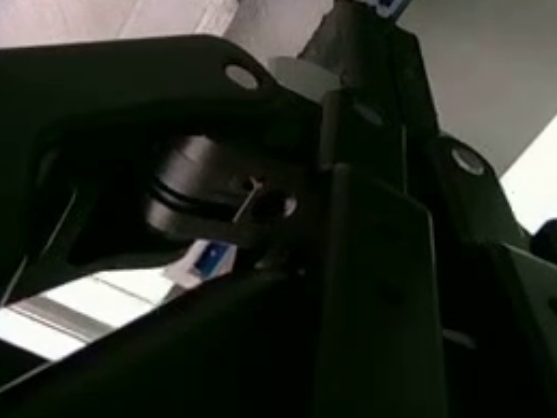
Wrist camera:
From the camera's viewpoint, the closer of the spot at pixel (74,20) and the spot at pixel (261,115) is the spot at pixel (261,115).
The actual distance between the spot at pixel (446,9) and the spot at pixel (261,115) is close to 7 cm.
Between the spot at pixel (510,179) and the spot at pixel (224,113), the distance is 11 cm.
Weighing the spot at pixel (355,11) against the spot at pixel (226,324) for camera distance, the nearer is the spot at pixel (226,324).
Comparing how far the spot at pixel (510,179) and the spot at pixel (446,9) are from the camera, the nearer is the spot at pixel (446,9).
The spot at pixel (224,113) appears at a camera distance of 11 cm.
